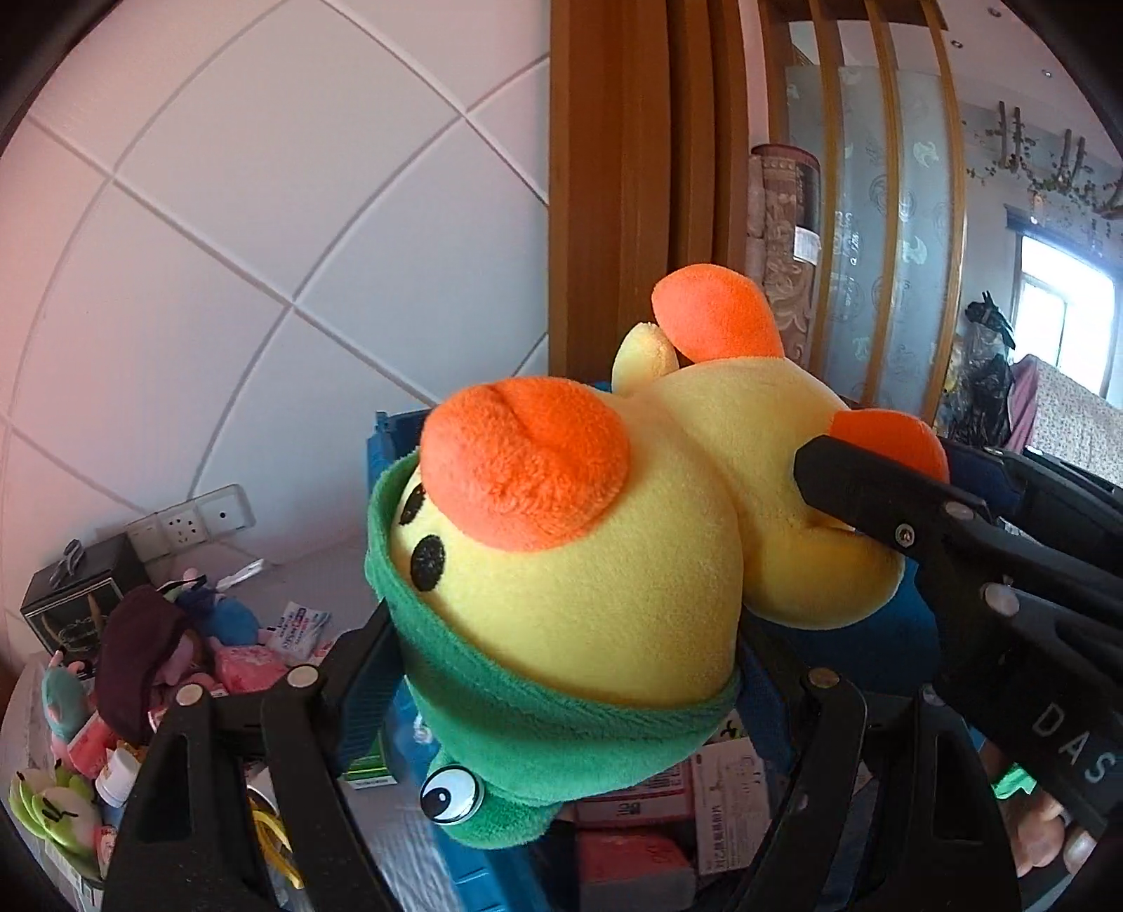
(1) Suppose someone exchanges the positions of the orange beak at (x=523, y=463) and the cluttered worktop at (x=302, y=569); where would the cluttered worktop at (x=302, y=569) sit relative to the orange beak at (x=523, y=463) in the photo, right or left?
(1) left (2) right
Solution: 2
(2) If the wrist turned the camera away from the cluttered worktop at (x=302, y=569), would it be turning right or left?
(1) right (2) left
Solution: 1
